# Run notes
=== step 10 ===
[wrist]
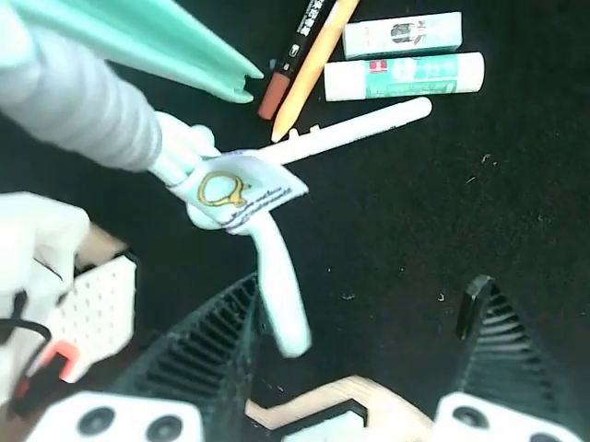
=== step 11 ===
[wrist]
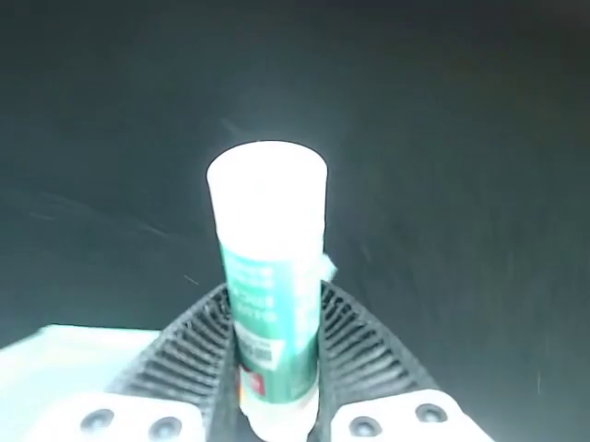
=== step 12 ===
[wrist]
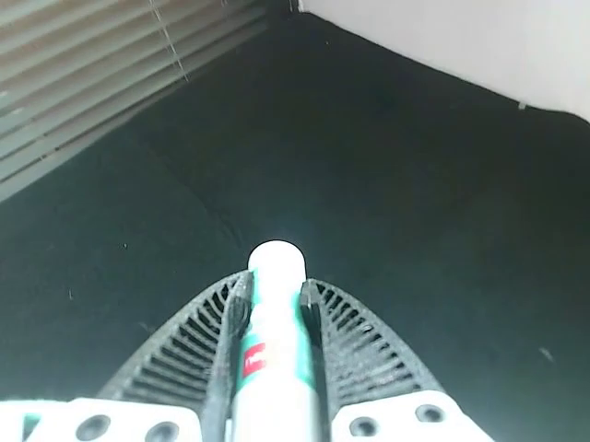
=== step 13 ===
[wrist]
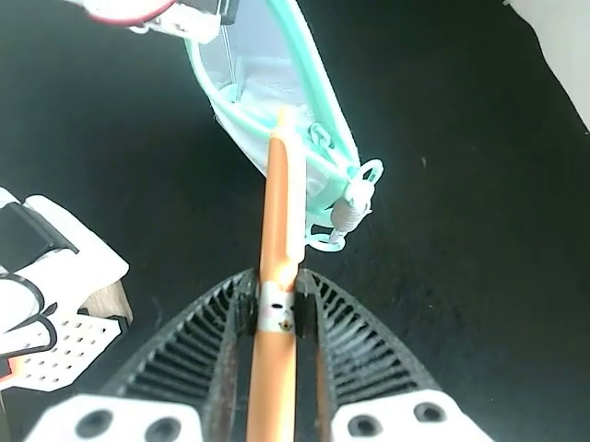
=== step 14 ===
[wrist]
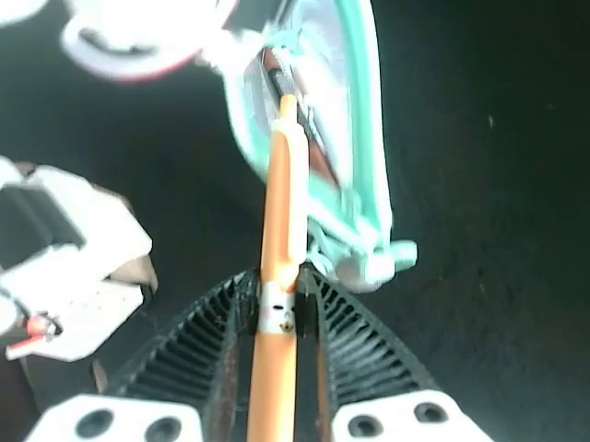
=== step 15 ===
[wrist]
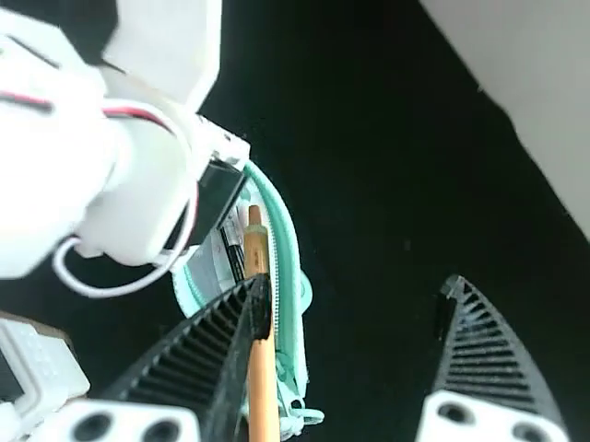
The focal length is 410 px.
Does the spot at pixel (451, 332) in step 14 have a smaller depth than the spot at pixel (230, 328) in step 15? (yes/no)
no
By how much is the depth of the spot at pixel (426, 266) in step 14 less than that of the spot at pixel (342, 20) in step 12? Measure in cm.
29.8
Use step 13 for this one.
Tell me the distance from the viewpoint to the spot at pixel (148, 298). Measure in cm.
33.2
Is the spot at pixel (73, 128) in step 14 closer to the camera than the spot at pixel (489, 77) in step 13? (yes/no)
yes
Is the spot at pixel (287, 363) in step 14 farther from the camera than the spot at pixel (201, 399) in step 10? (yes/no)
yes
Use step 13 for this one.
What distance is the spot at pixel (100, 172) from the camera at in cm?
35.3
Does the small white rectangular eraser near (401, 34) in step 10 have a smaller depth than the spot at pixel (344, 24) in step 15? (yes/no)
yes
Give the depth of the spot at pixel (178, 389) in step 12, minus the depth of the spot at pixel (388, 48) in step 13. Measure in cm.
-37.0
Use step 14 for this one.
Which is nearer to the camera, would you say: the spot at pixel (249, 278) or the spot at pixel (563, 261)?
spot at pixel (249, 278)
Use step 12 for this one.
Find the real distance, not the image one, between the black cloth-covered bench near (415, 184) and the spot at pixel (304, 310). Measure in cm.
31.3
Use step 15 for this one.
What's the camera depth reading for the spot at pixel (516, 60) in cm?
50.3
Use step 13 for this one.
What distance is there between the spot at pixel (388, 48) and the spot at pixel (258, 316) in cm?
40.5
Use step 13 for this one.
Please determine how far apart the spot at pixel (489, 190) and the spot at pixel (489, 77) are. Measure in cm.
14.4
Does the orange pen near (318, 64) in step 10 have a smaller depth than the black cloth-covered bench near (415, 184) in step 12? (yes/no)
yes
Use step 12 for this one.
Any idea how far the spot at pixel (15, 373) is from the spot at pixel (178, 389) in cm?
37.4
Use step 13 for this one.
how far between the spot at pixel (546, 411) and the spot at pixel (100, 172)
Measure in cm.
44.7
